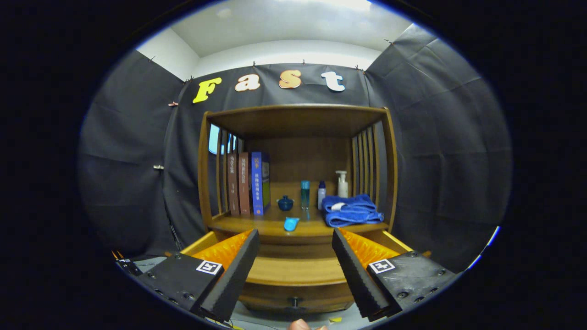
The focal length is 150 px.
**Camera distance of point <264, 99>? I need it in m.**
1.103m.

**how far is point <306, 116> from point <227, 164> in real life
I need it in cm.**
34.4cm.

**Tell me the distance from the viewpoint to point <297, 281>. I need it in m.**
0.255m.

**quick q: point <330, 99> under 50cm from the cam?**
No.

